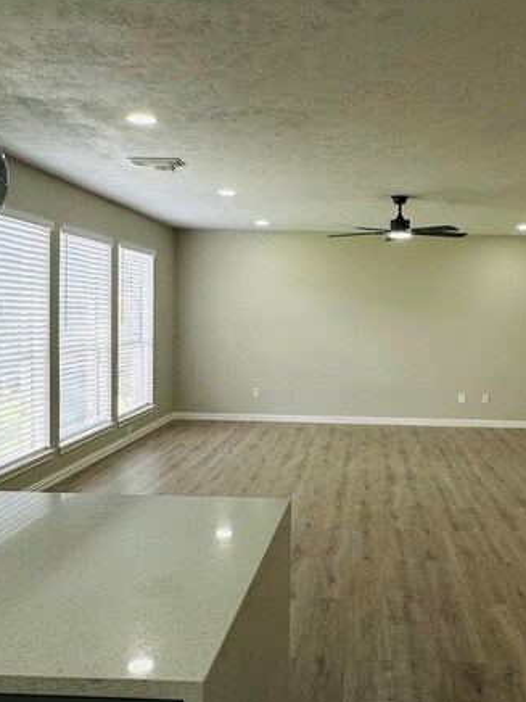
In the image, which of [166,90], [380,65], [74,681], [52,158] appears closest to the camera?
[74,681]

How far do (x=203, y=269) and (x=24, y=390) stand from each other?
13.2 ft

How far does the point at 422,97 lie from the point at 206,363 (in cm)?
627

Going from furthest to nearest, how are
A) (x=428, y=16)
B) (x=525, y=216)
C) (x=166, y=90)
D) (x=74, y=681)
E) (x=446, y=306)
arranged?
(x=446, y=306)
(x=525, y=216)
(x=166, y=90)
(x=428, y=16)
(x=74, y=681)

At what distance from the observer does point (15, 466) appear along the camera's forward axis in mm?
5278

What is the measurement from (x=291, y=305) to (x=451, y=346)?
87.3 inches

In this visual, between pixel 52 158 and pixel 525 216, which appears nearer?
pixel 52 158

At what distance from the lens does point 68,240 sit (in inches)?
238

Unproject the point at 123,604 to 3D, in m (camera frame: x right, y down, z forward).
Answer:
(-0.25, 0.46, 1.26)

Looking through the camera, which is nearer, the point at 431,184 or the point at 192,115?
the point at 192,115

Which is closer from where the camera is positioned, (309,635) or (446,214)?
(309,635)

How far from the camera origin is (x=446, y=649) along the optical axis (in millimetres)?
2890

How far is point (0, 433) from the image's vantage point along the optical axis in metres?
5.14

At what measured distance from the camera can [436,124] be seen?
12.1 feet

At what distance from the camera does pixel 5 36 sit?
2.85 meters

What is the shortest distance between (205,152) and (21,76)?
4.95 feet

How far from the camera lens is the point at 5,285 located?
5.09 m

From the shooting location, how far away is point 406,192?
5.70 meters

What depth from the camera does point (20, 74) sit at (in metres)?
3.30

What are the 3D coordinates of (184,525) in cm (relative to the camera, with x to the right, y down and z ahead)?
(-19, 44, 172)

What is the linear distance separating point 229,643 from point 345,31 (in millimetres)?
2245

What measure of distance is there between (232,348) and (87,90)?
18.8ft

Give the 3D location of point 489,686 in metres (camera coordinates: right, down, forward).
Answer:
(0.92, 1.35, 2.58)
